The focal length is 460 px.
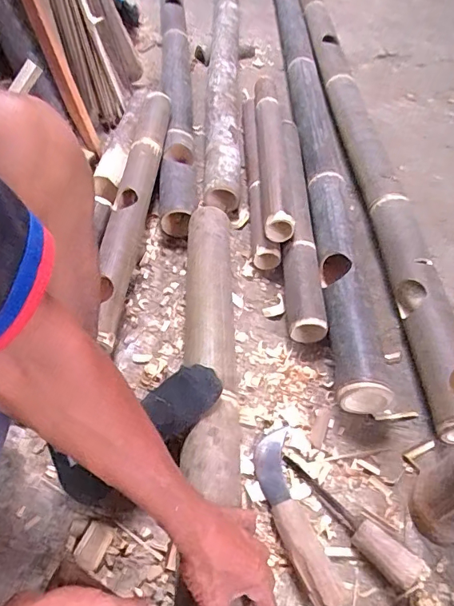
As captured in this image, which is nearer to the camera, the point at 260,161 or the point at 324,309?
the point at 324,309

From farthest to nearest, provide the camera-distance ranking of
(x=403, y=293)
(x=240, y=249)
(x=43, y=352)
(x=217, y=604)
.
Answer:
(x=240, y=249) → (x=403, y=293) → (x=217, y=604) → (x=43, y=352)

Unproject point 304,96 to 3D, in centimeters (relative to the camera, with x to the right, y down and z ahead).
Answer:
(18.5, -49.6, 110.3)

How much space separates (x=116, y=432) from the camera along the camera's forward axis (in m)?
0.369

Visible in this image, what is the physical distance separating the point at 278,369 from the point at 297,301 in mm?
116

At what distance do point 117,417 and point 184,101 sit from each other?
958 mm

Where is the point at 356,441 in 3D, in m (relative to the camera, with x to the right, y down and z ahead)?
(0.190, 0.205, 0.678)

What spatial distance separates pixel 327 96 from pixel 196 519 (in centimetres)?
105.5

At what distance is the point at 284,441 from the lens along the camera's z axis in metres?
0.666

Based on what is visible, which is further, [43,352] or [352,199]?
[352,199]

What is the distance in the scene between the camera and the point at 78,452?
36.9cm

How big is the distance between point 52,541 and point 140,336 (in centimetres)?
31.6

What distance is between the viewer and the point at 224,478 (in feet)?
1.789

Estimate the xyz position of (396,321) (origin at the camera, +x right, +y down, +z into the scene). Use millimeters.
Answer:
(298, 33, 811)

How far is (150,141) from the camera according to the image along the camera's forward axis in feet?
3.032

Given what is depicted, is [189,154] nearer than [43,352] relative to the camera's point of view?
No

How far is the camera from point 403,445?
0.677 meters

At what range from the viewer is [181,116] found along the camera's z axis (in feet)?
3.526

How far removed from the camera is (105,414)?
36.3 centimetres

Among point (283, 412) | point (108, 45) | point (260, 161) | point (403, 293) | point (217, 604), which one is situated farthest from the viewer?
point (108, 45)

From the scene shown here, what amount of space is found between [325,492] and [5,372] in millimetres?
453

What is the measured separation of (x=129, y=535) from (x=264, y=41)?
144.3 cm

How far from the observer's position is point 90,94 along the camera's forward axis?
106.5 cm
